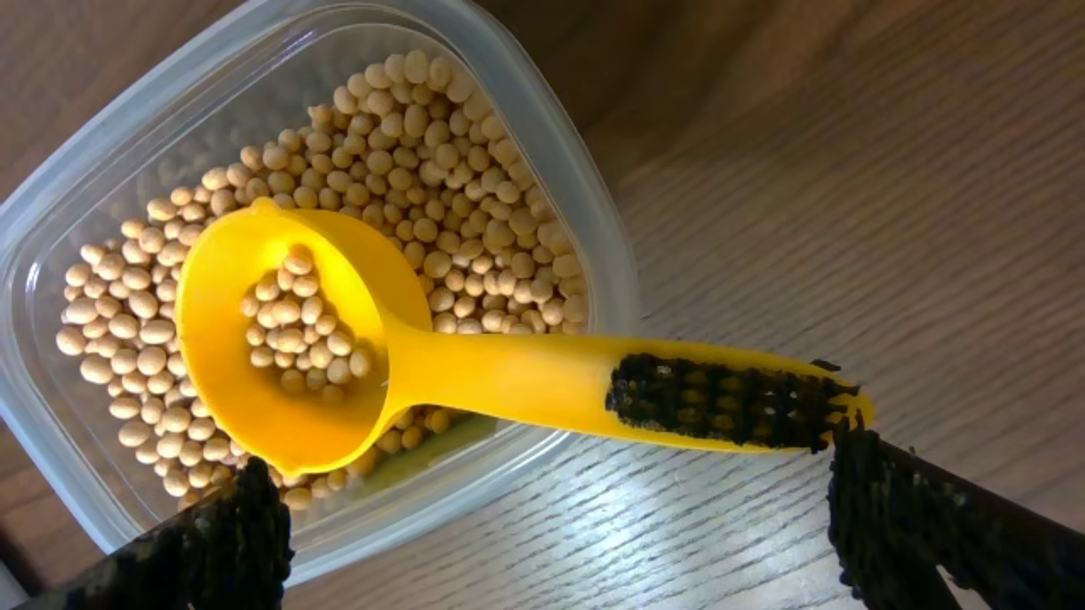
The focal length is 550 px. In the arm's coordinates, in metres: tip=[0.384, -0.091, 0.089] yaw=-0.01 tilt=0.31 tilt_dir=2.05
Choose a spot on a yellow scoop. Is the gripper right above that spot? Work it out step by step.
Yellow scoop: at (278, 339)
Going straight down, the gripper lands at: (557, 434)
Offset right in the image ≈ -0.083 m
Offset up in the image ≈ 0.013 m
Image right, in the arm's axes = (cos(yaw), sin(yaw)) = (cos(-0.01), sin(-0.01)) = (1.000, -0.010)
Image up, in the arm's axes = (-sin(yaw), cos(yaw)) = (0.010, 1.000)
Move = offset right × image right + offset up × image up = -0.083 × (1.000, -0.010) + 0.013 × (0.010, 1.000) = (-0.083, 0.014) m
Goal = tip + move = (0.384, -0.091) + (-0.083, 0.014) = (0.301, -0.077) m
Distance to move = √((-0.083)² + 0.014²) = 0.084 m
Lined up (within 0.02 m)? 0.084 ≥ 0.02, so no
